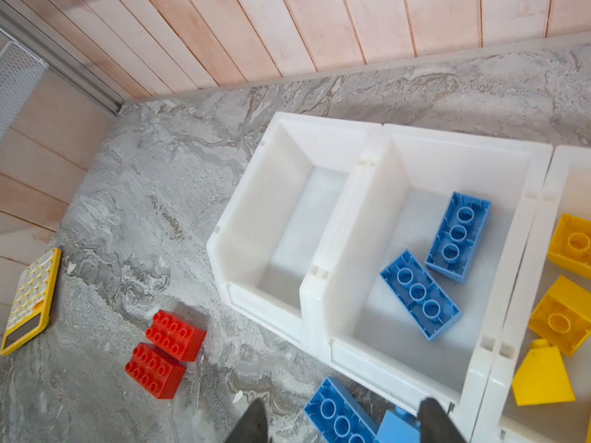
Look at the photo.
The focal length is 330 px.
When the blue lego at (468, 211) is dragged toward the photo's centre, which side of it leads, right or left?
Left
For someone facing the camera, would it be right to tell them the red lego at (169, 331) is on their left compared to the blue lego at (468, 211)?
No
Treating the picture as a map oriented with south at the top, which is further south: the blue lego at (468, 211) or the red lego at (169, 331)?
The blue lego
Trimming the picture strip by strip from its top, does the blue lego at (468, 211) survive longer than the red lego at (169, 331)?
No
